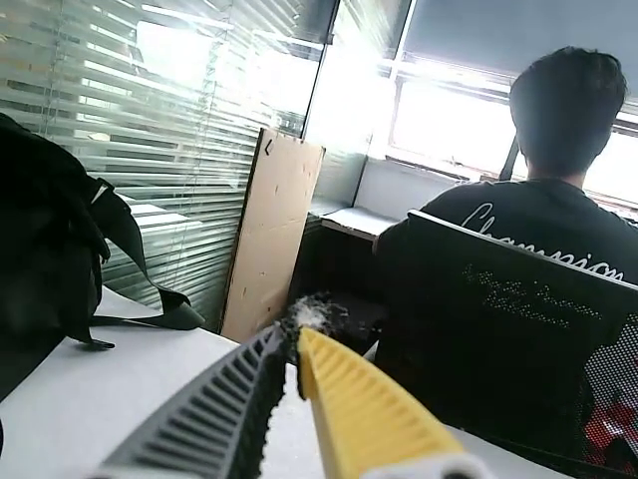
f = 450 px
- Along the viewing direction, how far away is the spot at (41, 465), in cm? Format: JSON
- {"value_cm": 30.6}
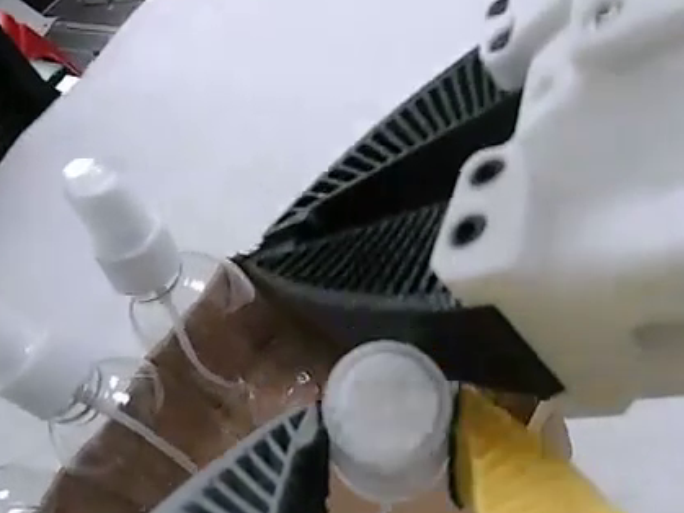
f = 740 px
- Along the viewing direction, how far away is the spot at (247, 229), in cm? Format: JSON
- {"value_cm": 39.0}
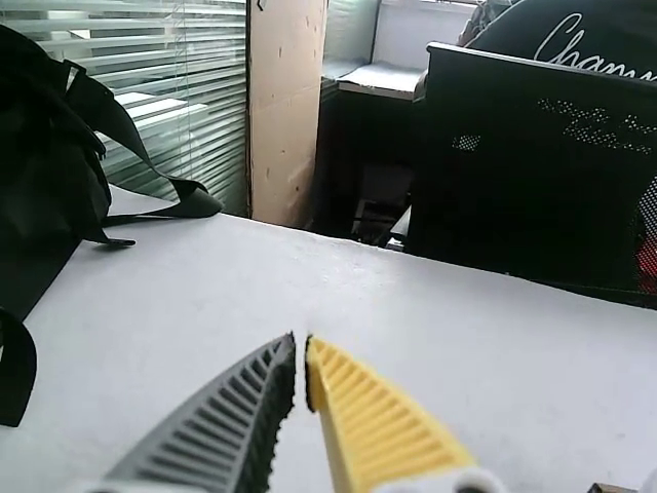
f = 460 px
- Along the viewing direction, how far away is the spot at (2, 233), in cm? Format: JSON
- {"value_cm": 36.1}
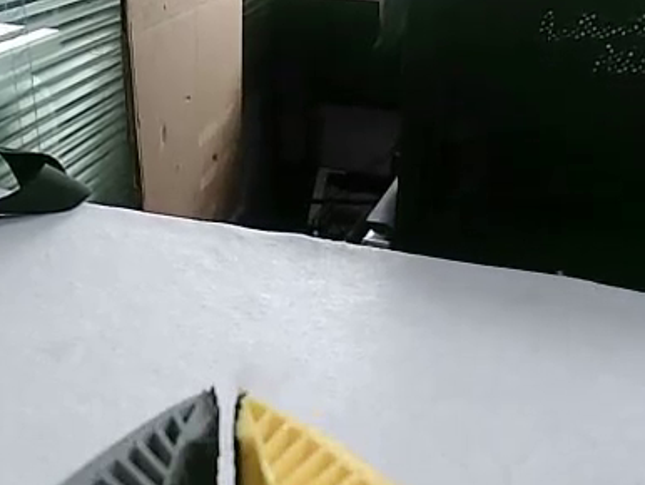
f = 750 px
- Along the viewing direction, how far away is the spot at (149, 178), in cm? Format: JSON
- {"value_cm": 112.8}
